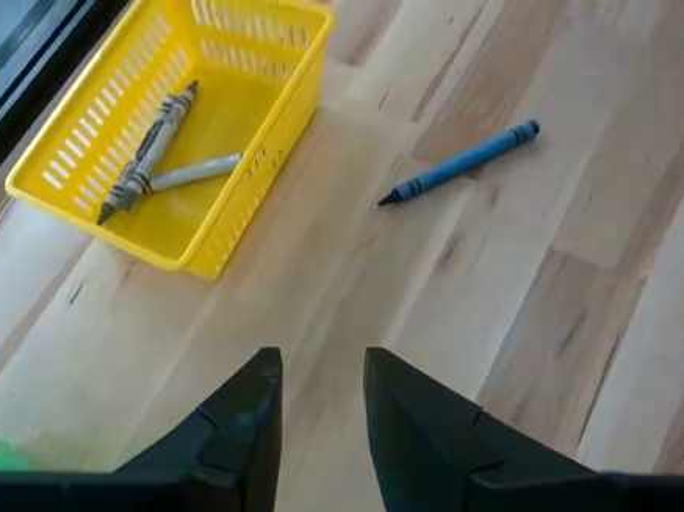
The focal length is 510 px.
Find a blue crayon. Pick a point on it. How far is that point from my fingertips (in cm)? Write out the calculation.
Where the fingertips would meet: pixel (329, 374), depth ~ 11.0 cm
Blue crayon: pixel (457, 162), depth ~ 26.2 cm
Forward = object depth - fingertip depth = 26.2 - 11.0 = 15.2 cm
Right of the fingertips ~ 8.1 cm
Down from the fingertips ~ -8.3 cm
Distance = sqrt(forward**2 + right**2 + down**2) = sqrt(15.2**2 + 8.1**2 + (-8.3)**2) = 19.1 cm
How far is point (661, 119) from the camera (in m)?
0.26
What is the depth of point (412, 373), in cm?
9.0
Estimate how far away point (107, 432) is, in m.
0.26
